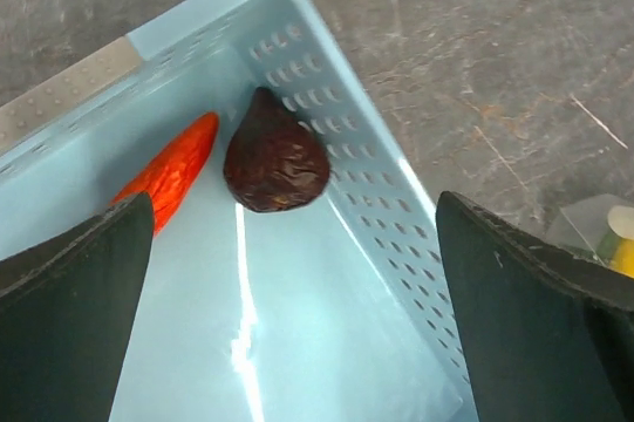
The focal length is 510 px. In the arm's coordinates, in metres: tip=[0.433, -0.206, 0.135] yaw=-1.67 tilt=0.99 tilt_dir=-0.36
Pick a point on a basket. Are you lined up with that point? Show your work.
Basket: pixel (294, 325)
Going straight down, the gripper lands at: (210, 190)
Gap right in the picture ≈ 0.047 m
Gap up in the picture ≈ -0.074 m
Picture right, in the arm's axes = (cos(yaw), sin(yaw)) = (cos(-1.67), sin(-1.67)) = (-0.099, -0.995)
Picture up, in the arm's axes = (-sin(yaw), cos(yaw)) = (0.995, -0.099)
Move = gap right · picture right + gap up · picture up = 0.047 · (-0.099, -0.995) + (-0.074) · (0.995, -0.099) = (-0.078, -0.039) m
Target = tip + move = (0.433, -0.206) + (-0.078, -0.039) = (0.355, -0.245) m
Distance to move = √((-0.078)² + (-0.039)²) = 0.087 m
Lined up (within 0.02 m)? 0.087 ≥ 0.02, so no
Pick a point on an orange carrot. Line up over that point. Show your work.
Orange carrot: pixel (166, 178)
Going straight down, the gripper lands at: (210, 190)
Gap right in the picture ≈ -0.026 m
Gap up in the picture ≈ 0.006 m
Picture right, in the arm's axes = (cos(yaw), sin(yaw)) = (cos(-1.67), sin(-1.67)) = (-0.099, -0.995)
Picture up, in the arm's axes = (-sin(yaw), cos(yaw)) = (0.995, -0.099)
Move = gap right · picture right + gap up · picture up = -0.026 · (-0.099, -0.995) + 0.006 · (0.995, -0.099) = (0.009, 0.025) m
Target = tip + move = (0.433, -0.206) + (0.009, 0.025) = (0.442, -0.181) m
Distance to move = √(0.009² + 0.025²) = 0.027 m
Lined up already (within 0.02 m)? 0.027 ≥ 0.02, so no
